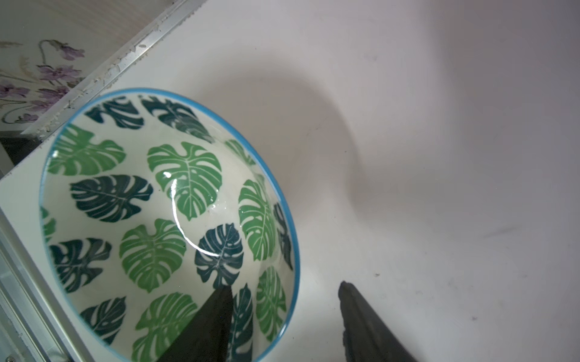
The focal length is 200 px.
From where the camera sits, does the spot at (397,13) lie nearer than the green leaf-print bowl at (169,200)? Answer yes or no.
Yes.
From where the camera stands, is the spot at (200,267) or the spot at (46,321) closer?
The spot at (200,267).
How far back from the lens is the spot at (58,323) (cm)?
18.8 cm.
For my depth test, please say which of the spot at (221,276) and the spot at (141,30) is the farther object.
The spot at (141,30).
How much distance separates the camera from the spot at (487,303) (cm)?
11.9 cm.
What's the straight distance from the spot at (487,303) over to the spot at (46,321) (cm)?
35.4 cm.
